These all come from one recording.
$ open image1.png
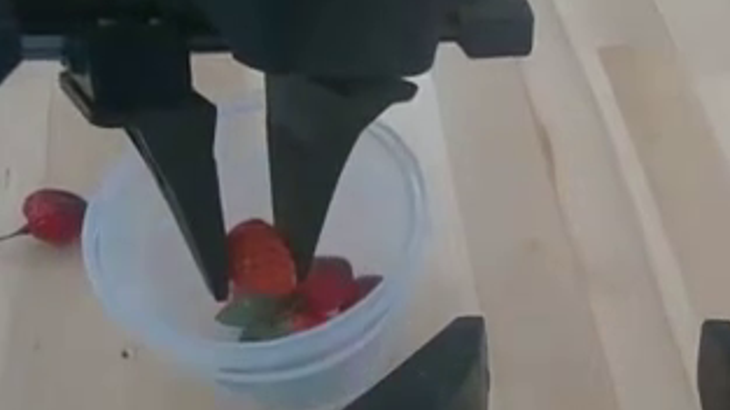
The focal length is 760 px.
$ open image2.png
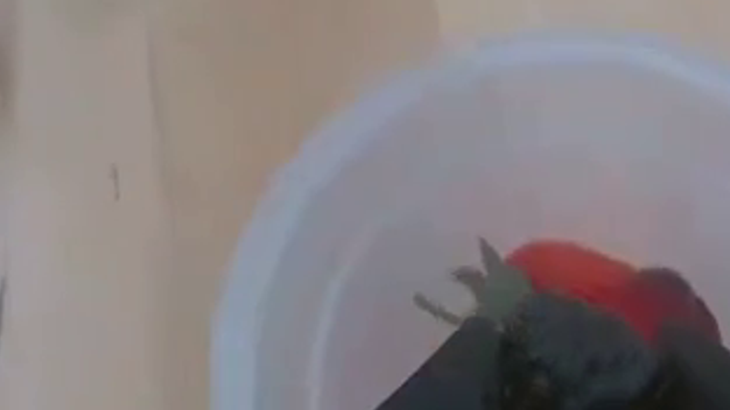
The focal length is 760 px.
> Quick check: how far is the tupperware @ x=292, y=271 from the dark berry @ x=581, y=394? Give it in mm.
about 50mm
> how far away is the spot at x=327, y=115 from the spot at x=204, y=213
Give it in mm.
about 47mm
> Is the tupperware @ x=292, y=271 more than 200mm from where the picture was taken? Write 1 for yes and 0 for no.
0
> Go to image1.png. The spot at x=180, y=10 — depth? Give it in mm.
about 218mm
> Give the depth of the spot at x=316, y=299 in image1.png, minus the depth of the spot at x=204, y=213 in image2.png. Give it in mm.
44mm
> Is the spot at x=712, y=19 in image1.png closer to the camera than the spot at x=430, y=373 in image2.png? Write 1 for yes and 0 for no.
0
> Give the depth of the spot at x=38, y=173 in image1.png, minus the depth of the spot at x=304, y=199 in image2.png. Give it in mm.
265mm
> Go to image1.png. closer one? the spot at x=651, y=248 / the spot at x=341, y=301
the spot at x=341, y=301
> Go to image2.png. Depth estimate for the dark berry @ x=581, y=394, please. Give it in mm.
about 88mm
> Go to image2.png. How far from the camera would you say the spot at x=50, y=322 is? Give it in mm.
about 237mm
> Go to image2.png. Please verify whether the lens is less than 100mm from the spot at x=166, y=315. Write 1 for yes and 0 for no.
0
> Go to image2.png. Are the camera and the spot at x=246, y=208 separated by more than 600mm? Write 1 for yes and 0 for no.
0
